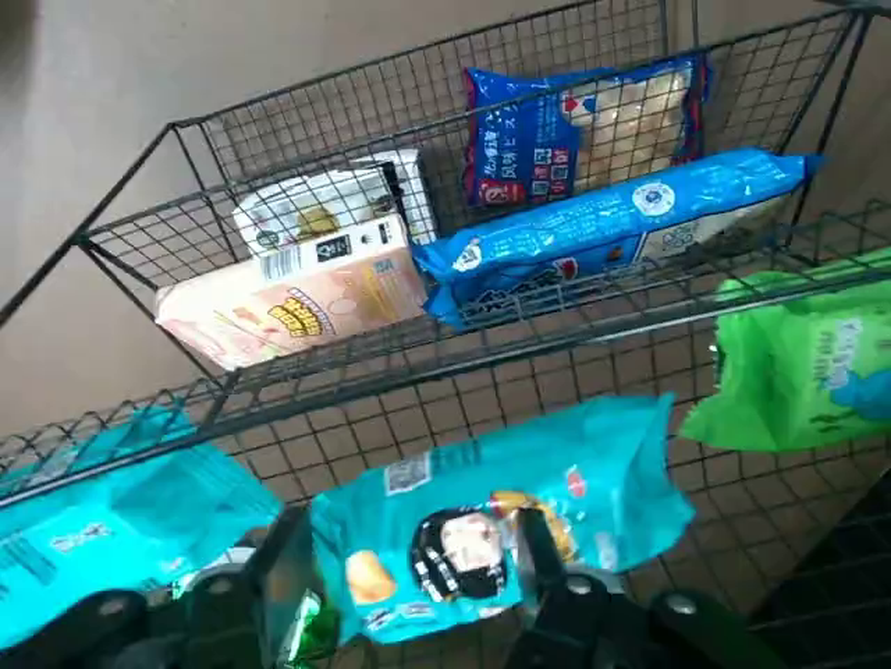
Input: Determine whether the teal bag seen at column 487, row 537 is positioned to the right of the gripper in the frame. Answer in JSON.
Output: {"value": true}
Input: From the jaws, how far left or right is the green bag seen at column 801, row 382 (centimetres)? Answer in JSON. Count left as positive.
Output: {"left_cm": -9.9}
